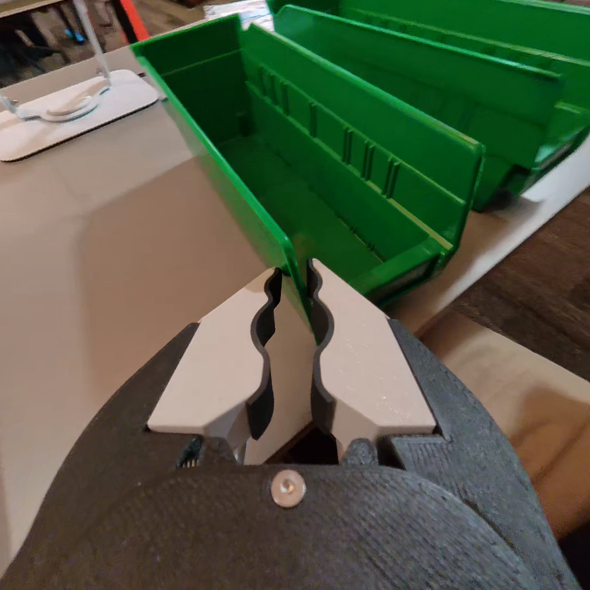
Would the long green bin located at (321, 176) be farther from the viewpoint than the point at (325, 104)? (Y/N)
Y
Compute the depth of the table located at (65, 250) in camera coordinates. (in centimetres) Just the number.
26.3
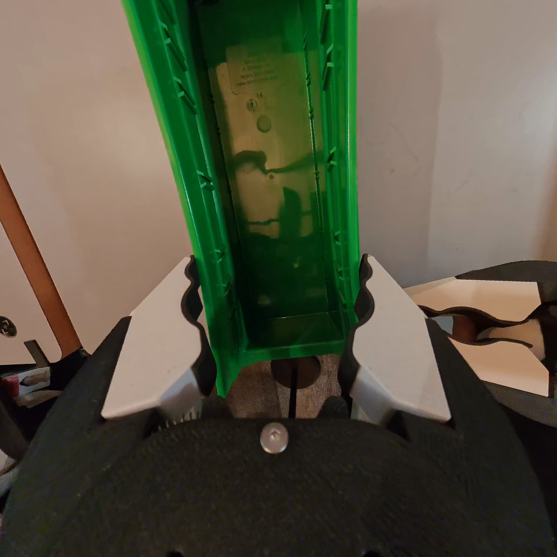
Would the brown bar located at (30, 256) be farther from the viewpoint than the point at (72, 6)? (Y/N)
Y
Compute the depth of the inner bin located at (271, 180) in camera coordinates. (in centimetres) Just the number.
19.1
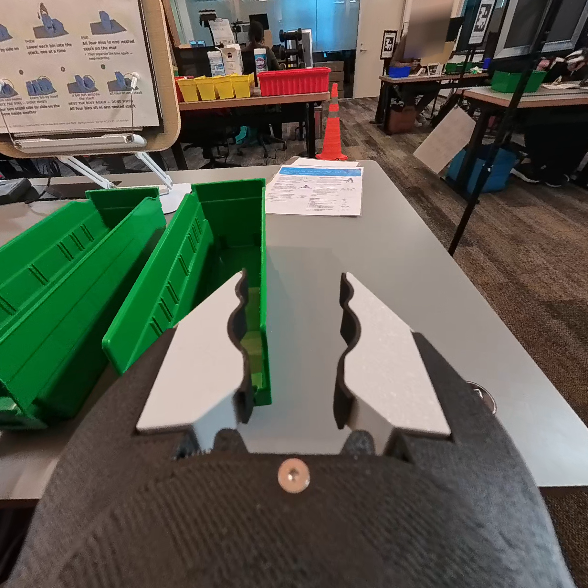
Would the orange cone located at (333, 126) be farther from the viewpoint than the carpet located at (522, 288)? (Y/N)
Y
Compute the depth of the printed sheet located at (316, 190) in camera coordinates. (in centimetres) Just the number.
58.6
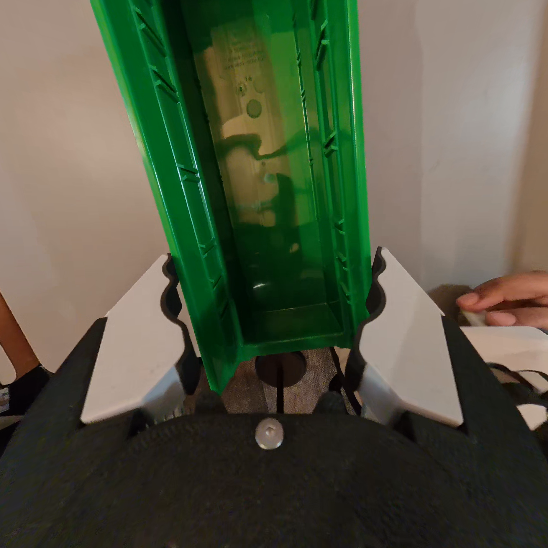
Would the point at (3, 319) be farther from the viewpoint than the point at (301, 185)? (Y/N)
Y
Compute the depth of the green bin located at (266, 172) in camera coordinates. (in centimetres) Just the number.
19.1
